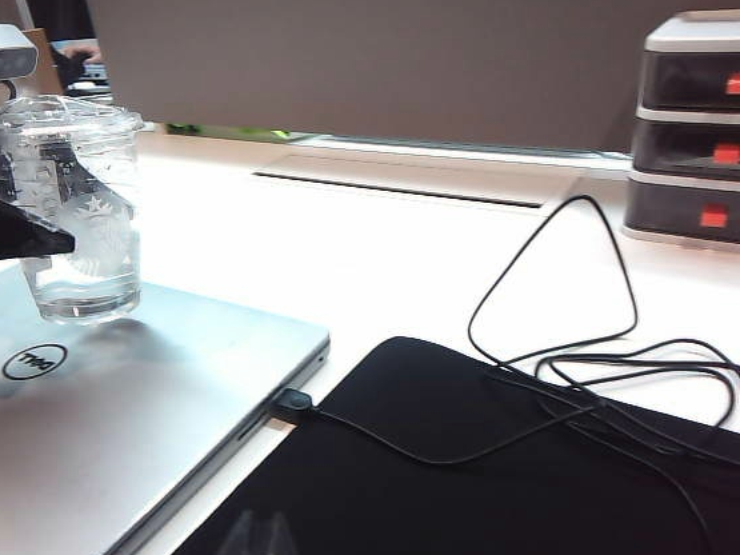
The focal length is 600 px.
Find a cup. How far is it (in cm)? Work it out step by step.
Location: (60, 152)
Edge pixels: (52, 320), (56, 96)
Apparent size = √((56 - 52)² + (320 - 96)²) = 224 px
True size ≈ 13.7 cm
Depth = focal length × true size / apparent size = 600 × 13.7 / 224 = 36.7 cm
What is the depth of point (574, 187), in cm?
63.3
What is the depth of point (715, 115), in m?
0.448
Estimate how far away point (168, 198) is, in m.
0.736
